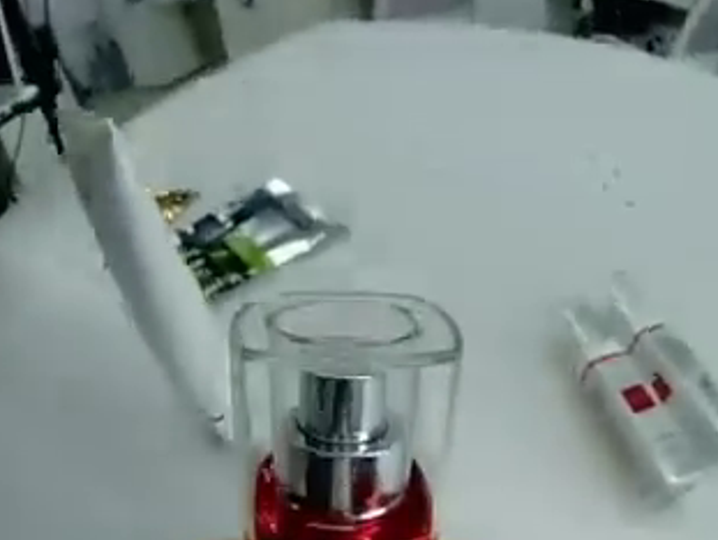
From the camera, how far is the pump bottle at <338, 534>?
2.9 inches.
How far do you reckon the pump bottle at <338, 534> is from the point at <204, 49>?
162.0 inches.
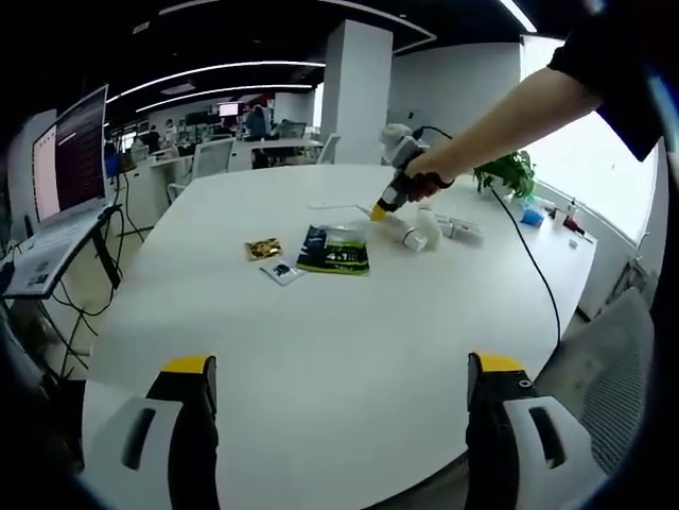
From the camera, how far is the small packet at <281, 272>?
13.4 inches.
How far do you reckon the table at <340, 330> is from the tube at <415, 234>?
10.1 inches.
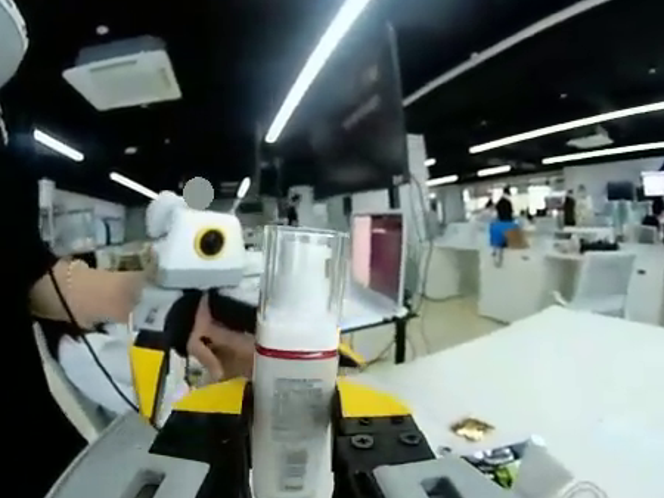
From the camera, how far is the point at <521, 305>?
94.8 inches.
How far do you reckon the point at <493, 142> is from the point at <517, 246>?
137.4 inches.
